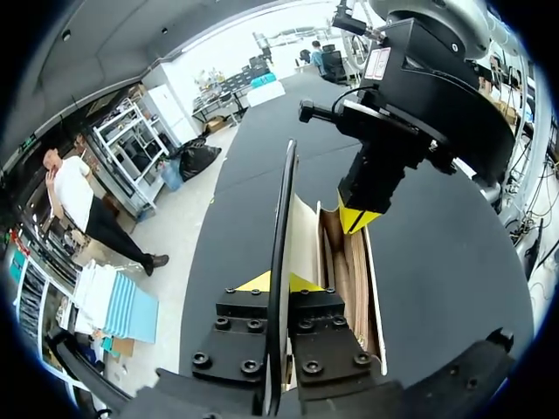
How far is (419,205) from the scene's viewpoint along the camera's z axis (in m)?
0.28

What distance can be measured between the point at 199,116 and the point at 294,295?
5739 millimetres

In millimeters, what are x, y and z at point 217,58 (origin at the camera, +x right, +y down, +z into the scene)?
(-1762, -4242, 3731)

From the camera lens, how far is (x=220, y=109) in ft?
14.99

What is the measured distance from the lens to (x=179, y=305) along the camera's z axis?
1.25 meters

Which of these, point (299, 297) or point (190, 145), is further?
point (190, 145)

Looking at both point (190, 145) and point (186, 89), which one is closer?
point (190, 145)

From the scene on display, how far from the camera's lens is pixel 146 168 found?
9.200 ft

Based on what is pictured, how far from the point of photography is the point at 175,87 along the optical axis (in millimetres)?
3719

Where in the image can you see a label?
(380, 64)

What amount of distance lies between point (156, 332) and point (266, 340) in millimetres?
1819

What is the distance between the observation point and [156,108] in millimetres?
3131

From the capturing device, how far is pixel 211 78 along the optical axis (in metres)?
4.13

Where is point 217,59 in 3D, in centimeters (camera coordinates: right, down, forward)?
(-173.8, -419.5, 377.3)

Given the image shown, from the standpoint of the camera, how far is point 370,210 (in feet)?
0.51

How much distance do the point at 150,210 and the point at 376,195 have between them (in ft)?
11.86

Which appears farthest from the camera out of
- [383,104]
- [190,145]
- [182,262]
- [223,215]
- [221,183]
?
[190,145]

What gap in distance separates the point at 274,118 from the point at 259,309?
0.98 metres
